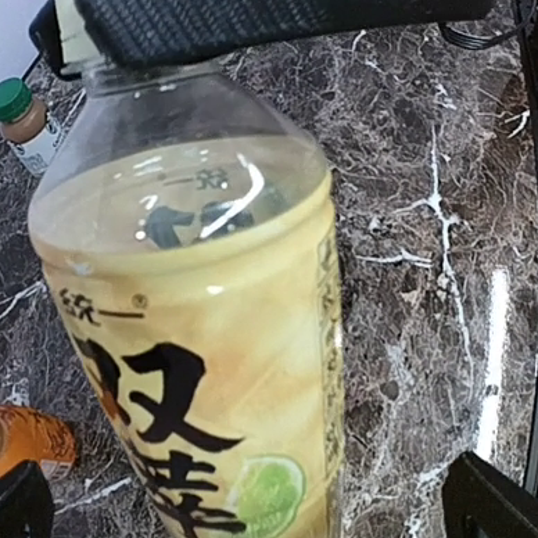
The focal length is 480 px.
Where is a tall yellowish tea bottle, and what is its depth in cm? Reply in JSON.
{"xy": [183, 239], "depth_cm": 7.0}
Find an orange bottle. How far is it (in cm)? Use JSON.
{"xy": [2, 437], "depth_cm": 29.5}
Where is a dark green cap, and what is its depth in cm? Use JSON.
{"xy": [10, 97], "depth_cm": 37.0}
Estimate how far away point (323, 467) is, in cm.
10.3
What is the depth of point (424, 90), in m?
0.51
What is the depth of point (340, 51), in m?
0.56
